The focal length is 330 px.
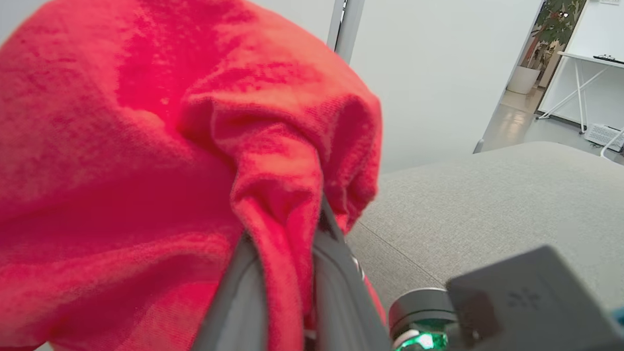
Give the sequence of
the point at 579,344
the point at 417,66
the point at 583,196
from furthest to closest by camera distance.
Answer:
the point at 417,66
the point at 583,196
the point at 579,344

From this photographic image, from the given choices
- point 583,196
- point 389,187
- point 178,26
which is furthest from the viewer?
point 583,196

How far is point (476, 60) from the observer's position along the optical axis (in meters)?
1.163

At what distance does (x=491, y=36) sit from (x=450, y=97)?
0.813 ft

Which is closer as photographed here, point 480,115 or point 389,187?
point 389,187

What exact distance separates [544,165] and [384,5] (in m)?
0.539

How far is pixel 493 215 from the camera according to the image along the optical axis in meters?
0.538

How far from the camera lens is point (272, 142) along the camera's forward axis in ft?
0.270

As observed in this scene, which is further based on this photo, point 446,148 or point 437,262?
point 446,148

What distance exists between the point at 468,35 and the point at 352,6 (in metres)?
0.535

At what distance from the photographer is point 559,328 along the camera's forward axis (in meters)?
0.066

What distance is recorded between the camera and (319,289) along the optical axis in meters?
0.072

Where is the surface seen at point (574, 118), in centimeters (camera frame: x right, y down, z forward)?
(316.1, -69.4, 406.6)

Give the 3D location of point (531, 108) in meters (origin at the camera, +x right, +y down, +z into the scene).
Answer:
(2.907, -0.889, 4.470)

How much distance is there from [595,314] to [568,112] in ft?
16.783

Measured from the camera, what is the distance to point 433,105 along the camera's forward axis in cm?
112.9

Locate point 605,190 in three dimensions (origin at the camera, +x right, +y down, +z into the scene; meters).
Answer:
(0.642, 0.033, 0.737)

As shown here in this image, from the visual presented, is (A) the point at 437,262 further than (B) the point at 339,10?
No

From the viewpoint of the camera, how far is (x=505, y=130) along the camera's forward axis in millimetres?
3744

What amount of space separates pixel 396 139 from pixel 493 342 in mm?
1042

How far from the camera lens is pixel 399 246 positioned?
18.41 inches

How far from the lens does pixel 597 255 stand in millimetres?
485

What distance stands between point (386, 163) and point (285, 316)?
1.071 metres
